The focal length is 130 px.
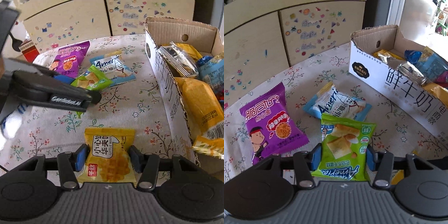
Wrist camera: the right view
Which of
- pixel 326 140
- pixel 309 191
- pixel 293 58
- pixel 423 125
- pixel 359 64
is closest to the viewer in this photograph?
pixel 309 191

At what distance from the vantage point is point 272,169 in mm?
71

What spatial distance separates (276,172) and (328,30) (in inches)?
13.16

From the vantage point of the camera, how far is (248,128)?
155 millimetres

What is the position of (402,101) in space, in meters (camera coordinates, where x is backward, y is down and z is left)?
(-0.191, -0.017, -0.110)

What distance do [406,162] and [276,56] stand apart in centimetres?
29.5

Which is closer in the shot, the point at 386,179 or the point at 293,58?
the point at 386,179

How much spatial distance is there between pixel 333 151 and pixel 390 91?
138mm

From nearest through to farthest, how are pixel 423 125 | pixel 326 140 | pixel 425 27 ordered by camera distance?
1. pixel 326 140
2. pixel 423 125
3. pixel 425 27

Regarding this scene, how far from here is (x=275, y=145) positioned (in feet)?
0.494

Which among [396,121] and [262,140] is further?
[396,121]

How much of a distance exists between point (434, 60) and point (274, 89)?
0.300 metres

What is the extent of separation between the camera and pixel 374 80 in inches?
8.52

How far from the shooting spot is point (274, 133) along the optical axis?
0.509 ft

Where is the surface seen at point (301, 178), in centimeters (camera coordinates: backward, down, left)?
(-6.5, 3.8, 2.0)

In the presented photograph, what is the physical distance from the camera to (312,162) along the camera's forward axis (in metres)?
0.100

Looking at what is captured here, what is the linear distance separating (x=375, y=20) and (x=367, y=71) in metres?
0.325

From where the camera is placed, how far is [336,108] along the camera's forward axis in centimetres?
19.4

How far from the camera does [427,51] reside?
0.191 metres

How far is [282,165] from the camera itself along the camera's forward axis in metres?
0.086

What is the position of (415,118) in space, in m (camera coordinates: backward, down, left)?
(-0.186, 0.011, -0.135)

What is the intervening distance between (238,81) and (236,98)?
43mm

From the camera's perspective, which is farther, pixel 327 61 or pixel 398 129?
pixel 327 61
